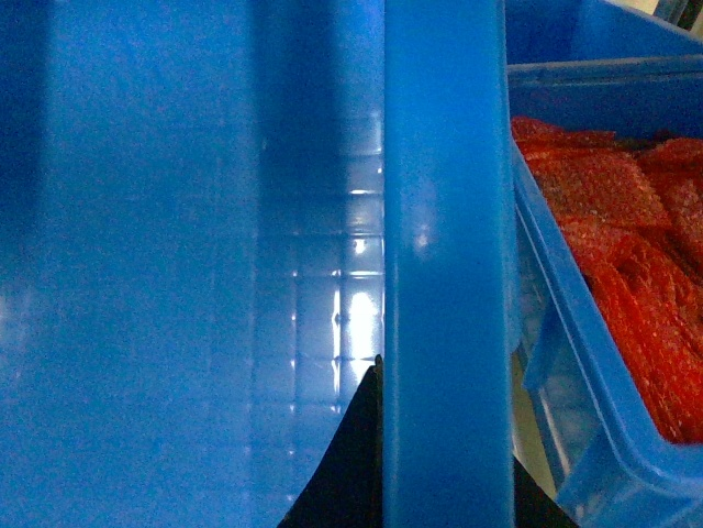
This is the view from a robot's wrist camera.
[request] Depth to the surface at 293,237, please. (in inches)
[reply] 8.5 inches
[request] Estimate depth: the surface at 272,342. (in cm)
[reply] 21.4 centimetres
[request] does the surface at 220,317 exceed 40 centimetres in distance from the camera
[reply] no
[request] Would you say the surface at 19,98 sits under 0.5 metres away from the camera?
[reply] yes
